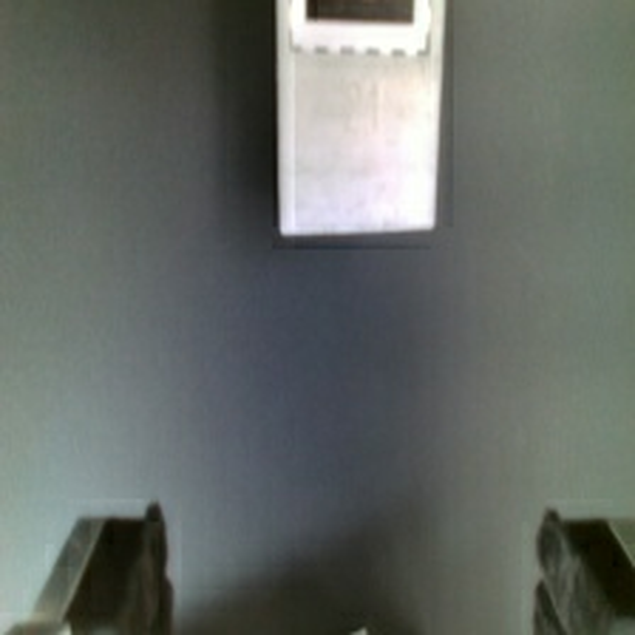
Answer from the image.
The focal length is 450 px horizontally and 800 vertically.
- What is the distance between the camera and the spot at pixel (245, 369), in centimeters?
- 12.0 centimeters
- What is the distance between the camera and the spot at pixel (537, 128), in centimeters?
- 11.8 centimeters
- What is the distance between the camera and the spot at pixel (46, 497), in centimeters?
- 12.0 centimeters
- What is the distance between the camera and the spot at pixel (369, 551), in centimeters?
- 13.3 centimeters
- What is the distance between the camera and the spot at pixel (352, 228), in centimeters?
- 8.6 centimeters
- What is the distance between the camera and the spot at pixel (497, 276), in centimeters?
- 12.4 centimeters
